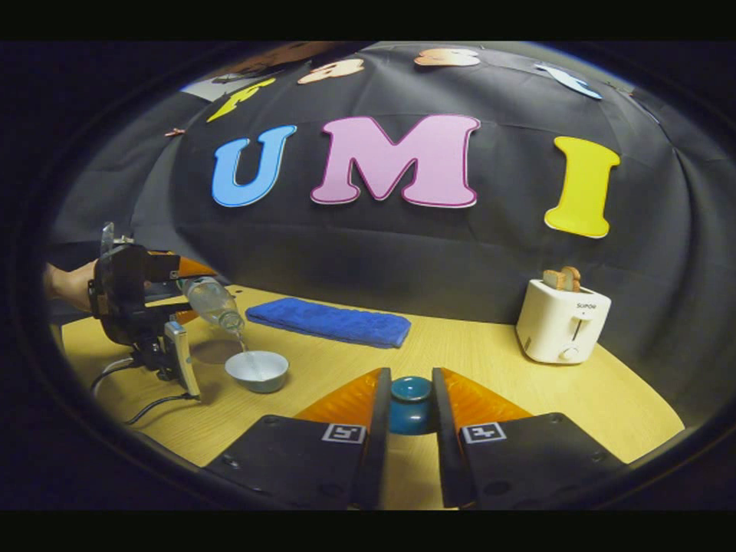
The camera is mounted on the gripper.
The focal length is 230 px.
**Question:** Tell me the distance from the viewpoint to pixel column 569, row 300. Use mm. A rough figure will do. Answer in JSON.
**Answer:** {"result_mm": 256}

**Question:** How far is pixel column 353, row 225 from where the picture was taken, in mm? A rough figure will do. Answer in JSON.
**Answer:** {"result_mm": 533}

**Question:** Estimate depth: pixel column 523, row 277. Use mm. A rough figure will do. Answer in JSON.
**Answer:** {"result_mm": 442}

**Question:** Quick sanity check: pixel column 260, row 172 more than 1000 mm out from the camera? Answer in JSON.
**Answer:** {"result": false}

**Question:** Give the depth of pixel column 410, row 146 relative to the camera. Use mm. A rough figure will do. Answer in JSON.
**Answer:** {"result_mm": 425}

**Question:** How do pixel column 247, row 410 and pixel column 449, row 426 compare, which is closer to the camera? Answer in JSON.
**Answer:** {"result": "pixel column 449, row 426"}

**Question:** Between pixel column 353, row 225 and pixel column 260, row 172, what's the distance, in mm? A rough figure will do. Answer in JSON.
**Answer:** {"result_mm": 384}

